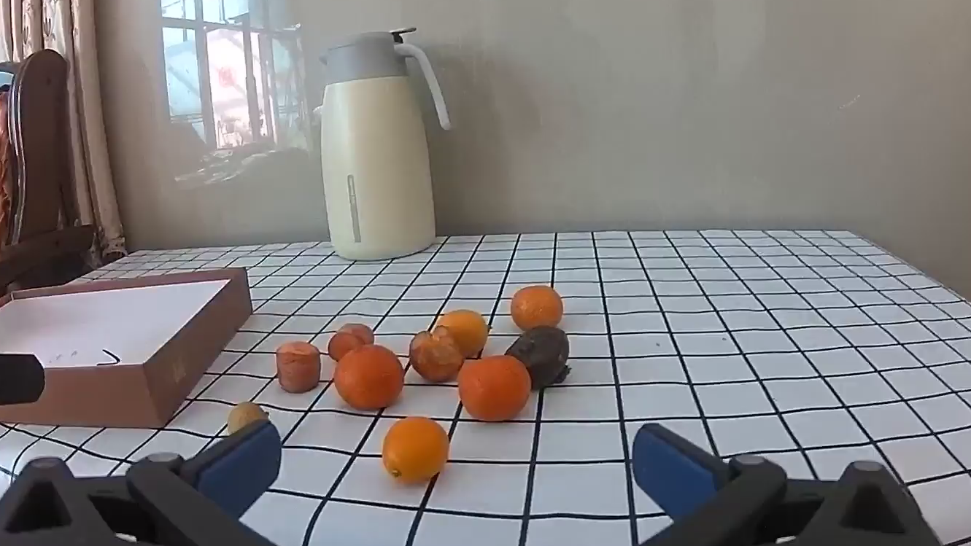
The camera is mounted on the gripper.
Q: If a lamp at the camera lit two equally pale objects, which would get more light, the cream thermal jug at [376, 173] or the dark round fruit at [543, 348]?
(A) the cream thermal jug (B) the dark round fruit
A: B
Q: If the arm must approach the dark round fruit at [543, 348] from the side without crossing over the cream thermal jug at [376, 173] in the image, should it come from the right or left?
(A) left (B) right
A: B
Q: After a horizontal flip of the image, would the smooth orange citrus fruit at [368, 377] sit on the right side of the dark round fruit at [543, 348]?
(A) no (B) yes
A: B
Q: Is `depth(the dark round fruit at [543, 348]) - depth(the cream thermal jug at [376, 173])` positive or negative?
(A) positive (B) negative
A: B
